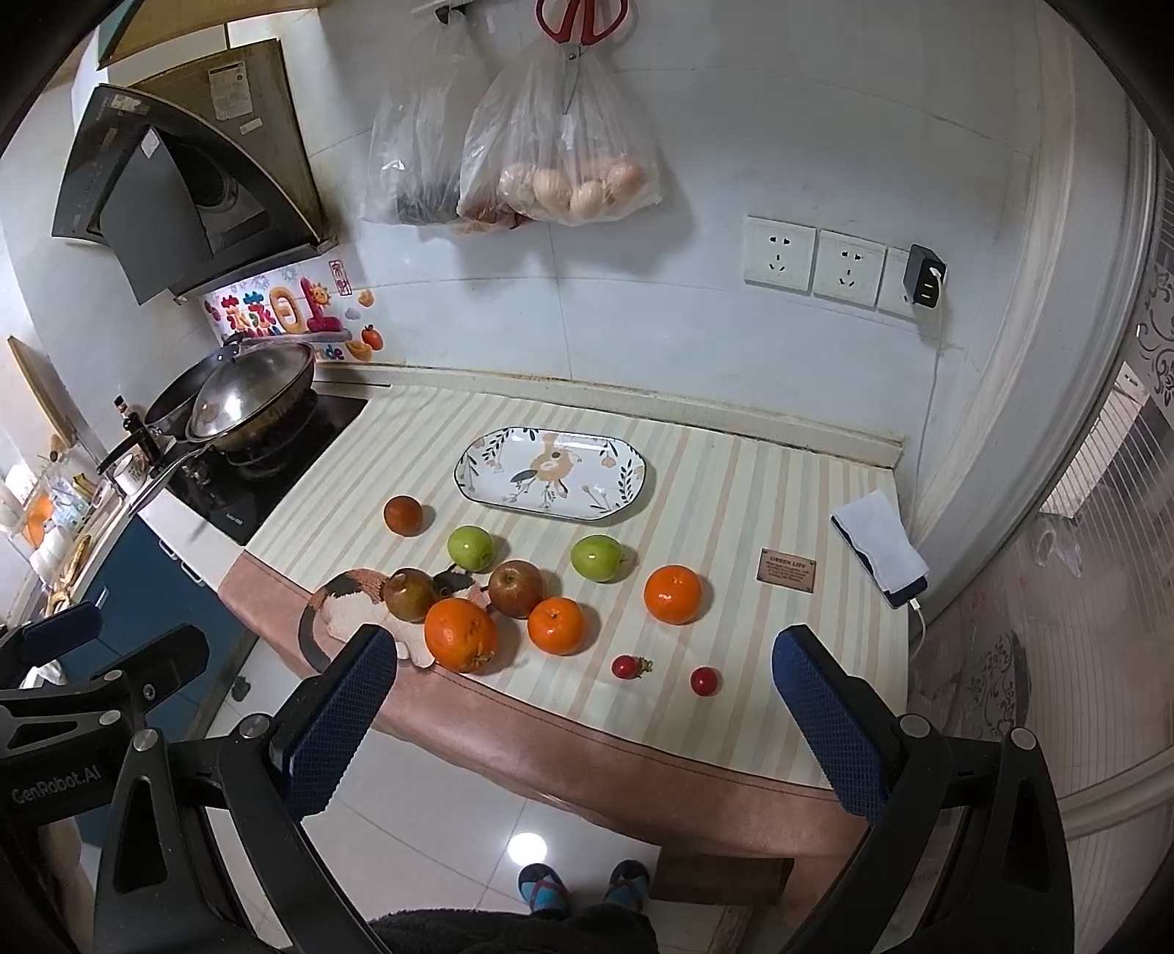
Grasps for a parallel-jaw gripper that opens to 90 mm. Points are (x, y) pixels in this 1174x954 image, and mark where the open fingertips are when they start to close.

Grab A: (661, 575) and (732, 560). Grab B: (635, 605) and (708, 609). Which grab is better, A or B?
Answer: B

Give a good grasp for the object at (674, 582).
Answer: [[635, 595], [710, 603]]

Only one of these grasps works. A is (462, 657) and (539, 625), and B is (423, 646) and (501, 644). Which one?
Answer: B

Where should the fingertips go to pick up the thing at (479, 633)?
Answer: [[429, 662], [495, 613]]

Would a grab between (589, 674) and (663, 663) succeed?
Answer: Yes

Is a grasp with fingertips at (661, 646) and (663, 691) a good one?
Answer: No

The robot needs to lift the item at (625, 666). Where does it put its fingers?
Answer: [[624, 650], [630, 689]]

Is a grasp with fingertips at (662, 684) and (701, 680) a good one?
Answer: No

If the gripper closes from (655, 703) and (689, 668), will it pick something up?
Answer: No

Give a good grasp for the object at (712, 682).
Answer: [[679, 674], [724, 691]]

